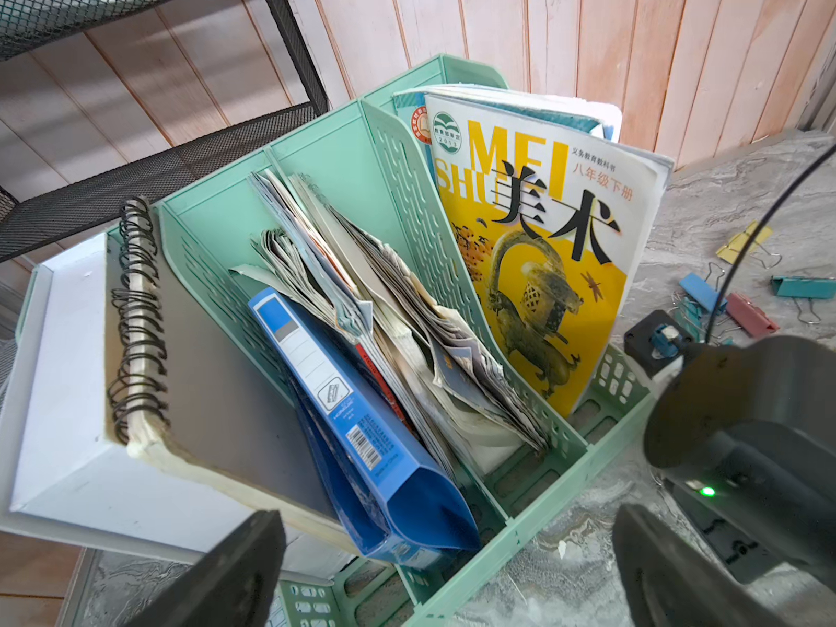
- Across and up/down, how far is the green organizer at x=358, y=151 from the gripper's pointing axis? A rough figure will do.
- It's 3 in left and 3 in up in the gripper's frame.
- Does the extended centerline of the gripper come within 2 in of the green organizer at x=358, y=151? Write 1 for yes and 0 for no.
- 0
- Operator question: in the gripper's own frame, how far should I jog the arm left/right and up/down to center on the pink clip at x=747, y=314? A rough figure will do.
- The alignment correction needed for the pink clip at x=747, y=314 in the gripper's frame is 13 in right and 3 in down.
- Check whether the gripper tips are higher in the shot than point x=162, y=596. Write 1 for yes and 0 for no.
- 1.
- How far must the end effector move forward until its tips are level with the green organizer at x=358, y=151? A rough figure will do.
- 10 in or so.
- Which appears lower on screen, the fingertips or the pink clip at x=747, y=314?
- In the image, the fingertips appear lower than the pink clip at x=747, y=314.
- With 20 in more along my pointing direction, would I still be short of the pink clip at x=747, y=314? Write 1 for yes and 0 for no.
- 0
